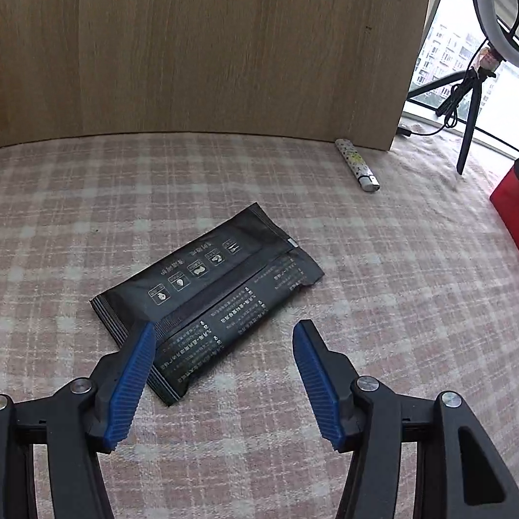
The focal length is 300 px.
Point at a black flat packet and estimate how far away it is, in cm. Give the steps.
Position in the image: (209, 295)
Edge pixels: (171, 253), (242, 335)
Span in the image = √((242 − 171)² + (335 − 253)²) = 108 px
Real span ≈ 7.0 cm
Depth = focal length × real span ÷ span in the image = 300 × 7.0 ÷ 108 = 19.4 cm
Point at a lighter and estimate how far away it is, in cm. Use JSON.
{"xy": [358, 166], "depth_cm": 29.5}
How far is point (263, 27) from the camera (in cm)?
23.1
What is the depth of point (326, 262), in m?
0.225
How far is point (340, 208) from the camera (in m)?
0.264
